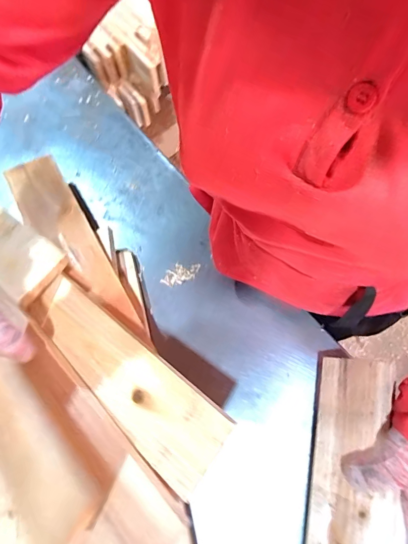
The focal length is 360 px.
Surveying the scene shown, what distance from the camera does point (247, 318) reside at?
1.626 ft

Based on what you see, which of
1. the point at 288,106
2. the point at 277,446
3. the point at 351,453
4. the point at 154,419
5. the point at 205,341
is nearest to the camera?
the point at 288,106

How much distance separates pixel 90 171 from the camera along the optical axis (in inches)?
24.00

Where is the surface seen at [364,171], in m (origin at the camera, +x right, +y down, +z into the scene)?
(0.080, -0.050, 0.178)

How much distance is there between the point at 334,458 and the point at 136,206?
1.439 feet

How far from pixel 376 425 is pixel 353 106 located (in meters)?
0.320

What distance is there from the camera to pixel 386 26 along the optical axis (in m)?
0.143

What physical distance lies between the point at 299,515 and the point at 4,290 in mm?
420

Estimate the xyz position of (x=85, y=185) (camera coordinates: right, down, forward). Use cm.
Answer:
(-19.9, -14.5, 60.0)

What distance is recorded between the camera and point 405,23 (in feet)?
0.455

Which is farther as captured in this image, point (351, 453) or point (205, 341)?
point (205, 341)

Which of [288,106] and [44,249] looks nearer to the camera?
[288,106]

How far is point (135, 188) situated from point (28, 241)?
0.657 ft

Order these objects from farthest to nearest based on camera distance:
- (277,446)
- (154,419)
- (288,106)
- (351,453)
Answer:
(277,446) > (351,453) > (154,419) > (288,106)

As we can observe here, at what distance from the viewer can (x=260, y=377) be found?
464 millimetres

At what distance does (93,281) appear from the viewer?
458 millimetres

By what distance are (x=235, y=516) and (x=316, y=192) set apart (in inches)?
15.32

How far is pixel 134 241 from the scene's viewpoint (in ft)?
1.802

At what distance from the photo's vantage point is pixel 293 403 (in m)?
0.452

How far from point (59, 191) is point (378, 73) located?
0.466m

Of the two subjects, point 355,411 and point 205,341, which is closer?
point 355,411

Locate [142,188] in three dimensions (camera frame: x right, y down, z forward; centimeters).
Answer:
(-10.0, -13.7, 58.6)

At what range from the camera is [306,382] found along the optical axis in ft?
1.503
